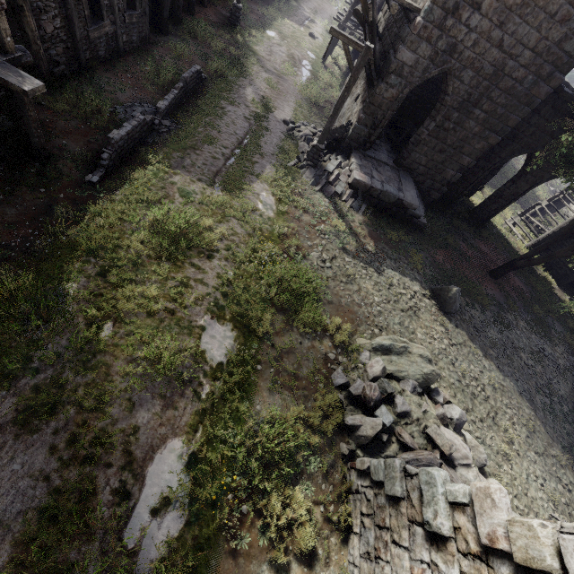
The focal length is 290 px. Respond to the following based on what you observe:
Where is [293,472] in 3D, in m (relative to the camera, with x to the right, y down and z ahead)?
(0.12, 3.44, 5.33)

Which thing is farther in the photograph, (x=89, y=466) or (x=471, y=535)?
(x=89, y=466)

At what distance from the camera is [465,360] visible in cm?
987

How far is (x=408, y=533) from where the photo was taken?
4199 millimetres

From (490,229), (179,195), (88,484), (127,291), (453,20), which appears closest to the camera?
(88,484)

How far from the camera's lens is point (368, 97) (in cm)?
1227

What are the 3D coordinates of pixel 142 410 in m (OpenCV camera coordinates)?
(-2.57, 2.19, 5.10)

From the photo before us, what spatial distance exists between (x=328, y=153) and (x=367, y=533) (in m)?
13.8

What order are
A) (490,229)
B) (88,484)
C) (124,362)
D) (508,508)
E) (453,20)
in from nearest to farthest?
(508,508) < (88,484) < (124,362) < (453,20) < (490,229)

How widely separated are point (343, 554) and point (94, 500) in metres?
4.26

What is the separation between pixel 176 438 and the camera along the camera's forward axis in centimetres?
504

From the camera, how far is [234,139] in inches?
464

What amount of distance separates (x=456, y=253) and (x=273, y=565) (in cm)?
1439

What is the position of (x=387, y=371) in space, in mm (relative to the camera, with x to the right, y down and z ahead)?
(2664, 2258, 7645)

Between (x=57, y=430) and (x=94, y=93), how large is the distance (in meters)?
9.98

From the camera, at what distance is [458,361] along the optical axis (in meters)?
9.69

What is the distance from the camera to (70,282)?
19.4 feet

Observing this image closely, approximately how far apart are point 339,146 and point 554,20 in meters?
7.93

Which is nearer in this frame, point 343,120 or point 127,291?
point 127,291

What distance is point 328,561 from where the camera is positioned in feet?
16.3

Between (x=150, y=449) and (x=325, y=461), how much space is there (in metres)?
3.40

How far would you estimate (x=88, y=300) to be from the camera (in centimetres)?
576

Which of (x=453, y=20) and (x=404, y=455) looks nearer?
(x=404, y=455)
